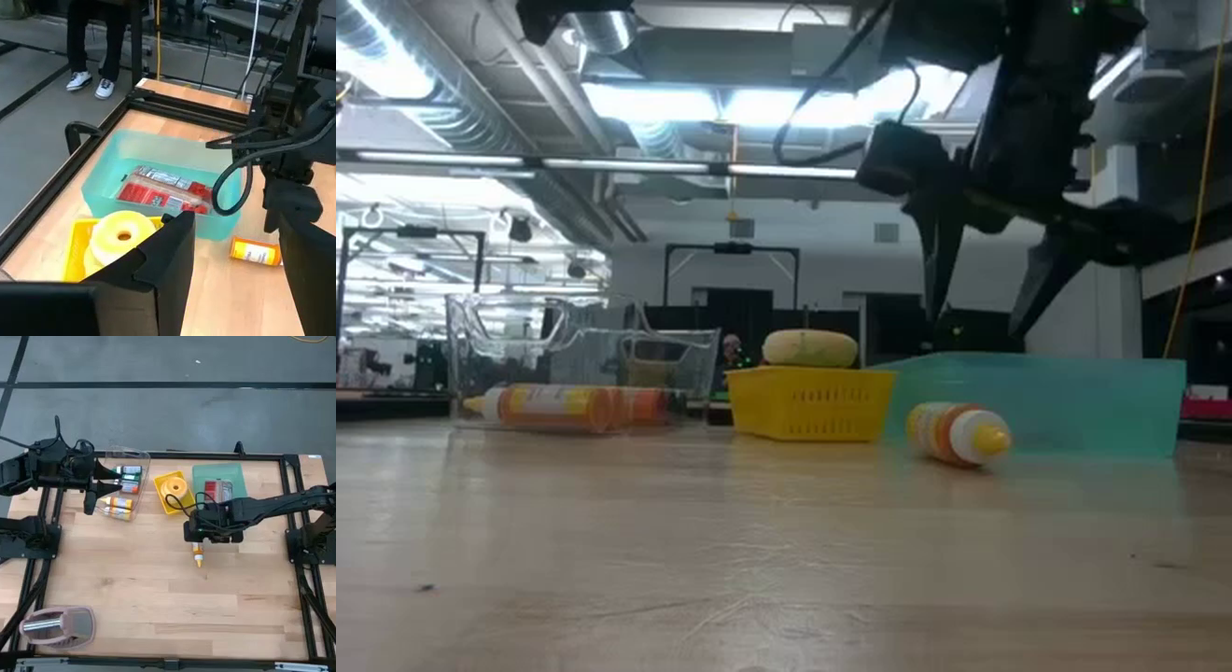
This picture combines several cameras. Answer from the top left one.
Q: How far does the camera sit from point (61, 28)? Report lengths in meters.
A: I'd estimate 3.661 meters.
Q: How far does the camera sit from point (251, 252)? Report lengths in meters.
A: I'd estimate 0.462 meters.
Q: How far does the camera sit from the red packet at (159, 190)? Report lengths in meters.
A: I'd estimate 0.567 meters.
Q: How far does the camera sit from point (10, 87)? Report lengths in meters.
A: I'd estimate 2.617 meters.
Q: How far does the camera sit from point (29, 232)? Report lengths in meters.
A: I'd estimate 0.509 meters.
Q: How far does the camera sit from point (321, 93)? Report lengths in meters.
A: I'd estimate 0.291 meters.
